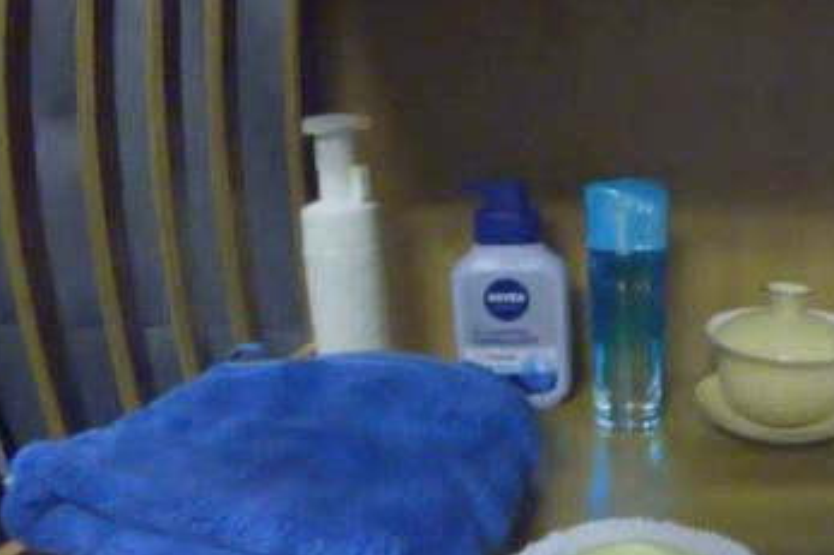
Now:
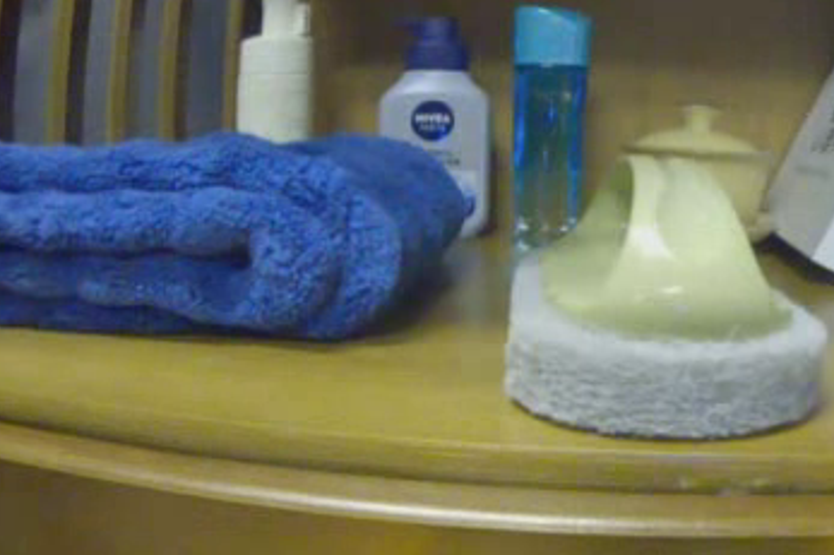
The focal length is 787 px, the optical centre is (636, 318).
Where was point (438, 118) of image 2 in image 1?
[512, 298]
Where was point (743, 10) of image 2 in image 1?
out of view
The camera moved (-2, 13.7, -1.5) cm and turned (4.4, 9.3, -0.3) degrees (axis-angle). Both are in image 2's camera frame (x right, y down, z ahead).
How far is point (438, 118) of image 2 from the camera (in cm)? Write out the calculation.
In image 1: (512, 298)
Lens distortion: too large to triangulate
Depth: about 39.7 cm
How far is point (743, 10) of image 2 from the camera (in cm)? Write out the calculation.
In image 1: out of view, so can't triangulate
Depth: about 46.0 cm
